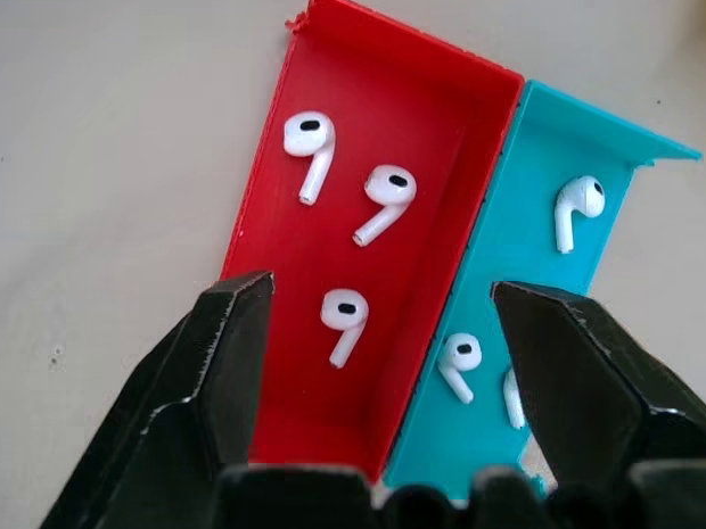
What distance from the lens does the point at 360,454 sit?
16.5cm

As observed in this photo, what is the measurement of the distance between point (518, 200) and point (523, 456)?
10.8cm

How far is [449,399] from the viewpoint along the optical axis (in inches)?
7.09

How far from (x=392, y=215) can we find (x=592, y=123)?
0.074 meters

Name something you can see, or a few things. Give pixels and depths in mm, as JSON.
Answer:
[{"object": "red tray", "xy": [382, 160], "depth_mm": 161}]

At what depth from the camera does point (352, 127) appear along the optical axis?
0.515 feet

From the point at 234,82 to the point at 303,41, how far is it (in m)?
0.027

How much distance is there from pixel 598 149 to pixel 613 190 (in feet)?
0.059

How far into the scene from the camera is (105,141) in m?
0.148

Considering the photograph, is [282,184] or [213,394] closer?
[213,394]

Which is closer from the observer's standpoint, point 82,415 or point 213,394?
point 213,394

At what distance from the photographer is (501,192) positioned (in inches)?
6.69

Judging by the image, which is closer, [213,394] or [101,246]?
[213,394]

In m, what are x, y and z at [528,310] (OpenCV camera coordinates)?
(0.034, 0.009, 0.088)

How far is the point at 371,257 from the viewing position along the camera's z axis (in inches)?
6.57

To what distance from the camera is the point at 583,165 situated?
17.3 centimetres

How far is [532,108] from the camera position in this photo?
15.4cm

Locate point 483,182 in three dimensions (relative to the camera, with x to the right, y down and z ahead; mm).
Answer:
(41, -26, 140)
